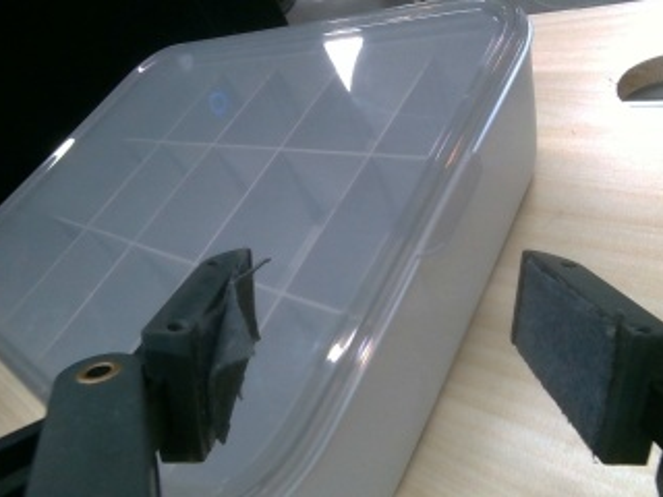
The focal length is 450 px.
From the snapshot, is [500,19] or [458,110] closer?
[458,110]

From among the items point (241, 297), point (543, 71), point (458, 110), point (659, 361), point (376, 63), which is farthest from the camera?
point (543, 71)

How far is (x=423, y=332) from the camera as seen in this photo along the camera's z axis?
16.6 cm

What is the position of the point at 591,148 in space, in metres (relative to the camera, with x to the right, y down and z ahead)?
(0.141, -0.055, 0.240)

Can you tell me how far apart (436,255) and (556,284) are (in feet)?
0.245

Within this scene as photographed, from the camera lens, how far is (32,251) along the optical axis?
0.271m

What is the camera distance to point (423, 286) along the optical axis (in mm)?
159

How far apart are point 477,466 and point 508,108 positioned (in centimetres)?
14.5

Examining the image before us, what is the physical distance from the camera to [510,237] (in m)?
0.229

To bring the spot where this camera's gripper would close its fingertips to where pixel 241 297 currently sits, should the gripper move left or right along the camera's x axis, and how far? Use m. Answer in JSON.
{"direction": "left", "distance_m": 0.029}

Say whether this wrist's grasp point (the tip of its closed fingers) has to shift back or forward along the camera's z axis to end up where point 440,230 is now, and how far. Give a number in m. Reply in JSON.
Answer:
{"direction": "forward", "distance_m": 0.037}

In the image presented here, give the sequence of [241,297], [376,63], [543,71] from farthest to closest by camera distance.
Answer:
1. [543,71]
2. [376,63]
3. [241,297]

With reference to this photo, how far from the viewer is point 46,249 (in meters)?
0.269

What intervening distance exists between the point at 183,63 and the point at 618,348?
363 millimetres

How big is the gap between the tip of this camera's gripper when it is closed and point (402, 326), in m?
0.047

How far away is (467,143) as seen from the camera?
16.2cm

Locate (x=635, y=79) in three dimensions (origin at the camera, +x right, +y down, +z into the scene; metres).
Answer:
(0.184, -0.102, 0.266)

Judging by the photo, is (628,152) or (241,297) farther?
(628,152)

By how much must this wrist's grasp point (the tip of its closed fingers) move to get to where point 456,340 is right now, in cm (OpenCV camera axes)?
(4.3, 3.1, 8.1)

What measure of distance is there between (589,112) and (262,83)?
19.7 centimetres

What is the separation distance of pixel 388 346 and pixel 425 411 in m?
0.052

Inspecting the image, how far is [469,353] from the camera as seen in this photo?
20.3cm

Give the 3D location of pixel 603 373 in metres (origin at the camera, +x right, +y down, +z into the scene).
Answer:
(0.045, 0.021, 0.072)

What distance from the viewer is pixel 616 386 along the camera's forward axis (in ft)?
0.229

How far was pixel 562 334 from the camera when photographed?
8.4 centimetres

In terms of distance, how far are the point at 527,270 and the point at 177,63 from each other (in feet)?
1.128

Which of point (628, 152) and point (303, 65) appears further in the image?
point (303, 65)
